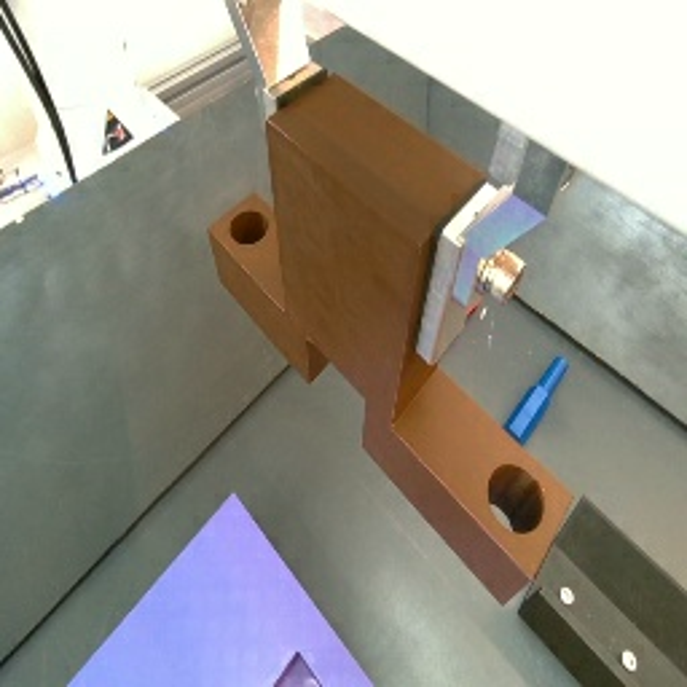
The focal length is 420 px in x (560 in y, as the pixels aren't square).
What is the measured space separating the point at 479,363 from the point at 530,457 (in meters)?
0.302

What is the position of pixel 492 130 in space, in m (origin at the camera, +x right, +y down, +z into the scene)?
(0.189, -0.196, 0.504)

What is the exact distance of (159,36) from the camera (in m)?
0.720

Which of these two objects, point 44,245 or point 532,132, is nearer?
point 532,132

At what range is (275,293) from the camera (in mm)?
203

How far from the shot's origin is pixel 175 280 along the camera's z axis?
1.256ft

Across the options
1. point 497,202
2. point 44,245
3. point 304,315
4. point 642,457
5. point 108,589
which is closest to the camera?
point 497,202

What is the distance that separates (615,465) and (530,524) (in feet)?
1.011

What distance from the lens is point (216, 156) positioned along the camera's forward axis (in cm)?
40.0

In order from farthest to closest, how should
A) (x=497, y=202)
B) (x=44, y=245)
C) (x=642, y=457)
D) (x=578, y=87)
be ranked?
1. (x=642, y=457)
2. (x=44, y=245)
3. (x=497, y=202)
4. (x=578, y=87)

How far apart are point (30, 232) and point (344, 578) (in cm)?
32.4

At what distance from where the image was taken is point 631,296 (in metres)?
0.434

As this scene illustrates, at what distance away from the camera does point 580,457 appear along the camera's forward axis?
40.4 cm

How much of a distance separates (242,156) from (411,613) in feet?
1.143

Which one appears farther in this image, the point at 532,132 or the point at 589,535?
the point at 589,535

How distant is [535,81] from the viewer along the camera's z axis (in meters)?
0.066

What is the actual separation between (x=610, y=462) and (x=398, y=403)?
1.139ft

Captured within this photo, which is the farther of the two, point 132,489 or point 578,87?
point 132,489

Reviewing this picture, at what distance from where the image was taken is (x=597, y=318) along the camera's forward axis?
0.452 metres

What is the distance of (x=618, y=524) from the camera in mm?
374

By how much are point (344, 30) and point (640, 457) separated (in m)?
0.458

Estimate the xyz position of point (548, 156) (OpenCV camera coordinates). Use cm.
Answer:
(4.6, -3.1, 9.1)

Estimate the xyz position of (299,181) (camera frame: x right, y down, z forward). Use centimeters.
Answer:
(-1.2, -4.1, 13.8)
